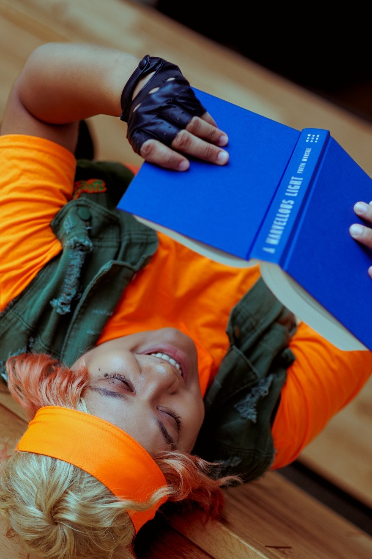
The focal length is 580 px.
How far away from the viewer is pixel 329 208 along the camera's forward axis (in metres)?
0.61

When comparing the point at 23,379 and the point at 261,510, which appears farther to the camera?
the point at 261,510

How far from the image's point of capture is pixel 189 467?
77 centimetres

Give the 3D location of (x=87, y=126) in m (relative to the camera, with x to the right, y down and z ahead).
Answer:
(-0.20, -0.31, 1.17)

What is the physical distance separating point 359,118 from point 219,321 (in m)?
0.73

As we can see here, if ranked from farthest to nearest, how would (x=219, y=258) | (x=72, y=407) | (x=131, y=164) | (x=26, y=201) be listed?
(x=131, y=164)
(x=26, y=201)
(x=72, y=407)
(x=219, y=258)

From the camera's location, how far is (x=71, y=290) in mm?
904

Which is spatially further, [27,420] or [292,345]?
[292,345]

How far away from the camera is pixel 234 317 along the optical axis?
1.03 meters

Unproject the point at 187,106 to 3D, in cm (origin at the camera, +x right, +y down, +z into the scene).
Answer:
(0, -20, 67)

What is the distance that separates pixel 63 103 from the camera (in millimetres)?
867

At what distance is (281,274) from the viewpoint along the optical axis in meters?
0.56

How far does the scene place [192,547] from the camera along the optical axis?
0.74 metres

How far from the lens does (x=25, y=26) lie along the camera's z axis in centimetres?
145

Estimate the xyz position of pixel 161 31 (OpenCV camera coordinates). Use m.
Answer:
(-0.06, -0.65, 1.51)

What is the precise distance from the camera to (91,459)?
2.30 feet

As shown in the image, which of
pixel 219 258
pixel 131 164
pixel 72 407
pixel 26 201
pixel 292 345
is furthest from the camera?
pixel 131 164

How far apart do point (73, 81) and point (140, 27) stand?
78 centimetres

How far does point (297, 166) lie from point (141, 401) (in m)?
0.36

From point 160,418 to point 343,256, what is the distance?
1.09 ft

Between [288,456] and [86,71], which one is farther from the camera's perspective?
[288,456]

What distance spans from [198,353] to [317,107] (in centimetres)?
78

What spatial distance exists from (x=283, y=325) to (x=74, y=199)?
0.45 m
